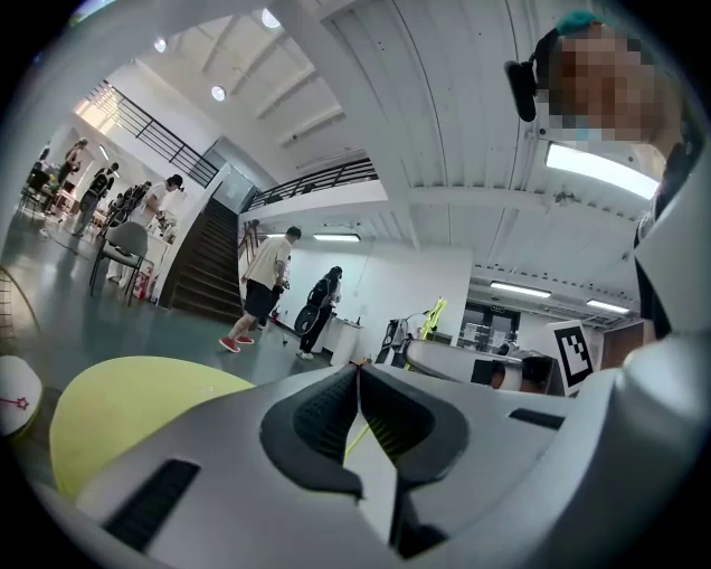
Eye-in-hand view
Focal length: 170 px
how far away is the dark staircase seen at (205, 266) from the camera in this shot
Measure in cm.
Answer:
246.4 cm
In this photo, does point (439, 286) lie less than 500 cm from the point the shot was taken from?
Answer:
Yes
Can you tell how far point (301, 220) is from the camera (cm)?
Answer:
330.0 cm
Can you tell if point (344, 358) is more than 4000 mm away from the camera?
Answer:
No
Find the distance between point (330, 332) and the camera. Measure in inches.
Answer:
116.7 in
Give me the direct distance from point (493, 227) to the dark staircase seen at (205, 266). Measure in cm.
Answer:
469.1 cm
